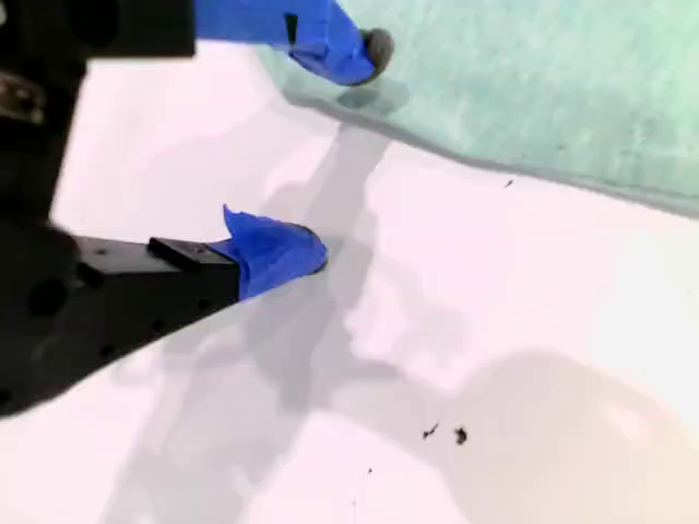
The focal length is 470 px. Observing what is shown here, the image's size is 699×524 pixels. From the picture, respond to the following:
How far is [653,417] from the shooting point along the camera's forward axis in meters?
0.11

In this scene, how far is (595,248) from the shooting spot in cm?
12.2

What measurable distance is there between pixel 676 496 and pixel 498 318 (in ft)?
0.18

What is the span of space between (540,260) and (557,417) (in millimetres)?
43

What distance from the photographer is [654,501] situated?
0.10 metres

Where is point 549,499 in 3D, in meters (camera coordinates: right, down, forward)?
(0.040, 0.063, 0.111)

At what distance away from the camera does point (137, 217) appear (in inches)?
7.72

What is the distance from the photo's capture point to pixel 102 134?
8.60 inches

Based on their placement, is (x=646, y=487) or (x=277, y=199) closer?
(x=646, y=487)

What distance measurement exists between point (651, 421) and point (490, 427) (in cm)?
3.5

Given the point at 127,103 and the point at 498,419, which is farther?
the point at 127,103

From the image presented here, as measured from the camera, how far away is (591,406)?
0.371 ft

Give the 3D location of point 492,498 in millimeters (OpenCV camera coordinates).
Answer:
(28, 65, 116)

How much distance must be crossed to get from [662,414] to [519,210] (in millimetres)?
63

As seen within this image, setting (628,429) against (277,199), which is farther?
(277,199)

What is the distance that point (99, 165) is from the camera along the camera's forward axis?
214mm

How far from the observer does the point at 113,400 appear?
17.5cm

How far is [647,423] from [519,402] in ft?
0.09

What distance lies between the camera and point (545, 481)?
11.2 centimetres

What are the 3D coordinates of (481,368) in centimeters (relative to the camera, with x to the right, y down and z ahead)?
(2.8, 3.4, 12.5)

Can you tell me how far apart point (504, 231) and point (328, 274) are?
2.25 inches
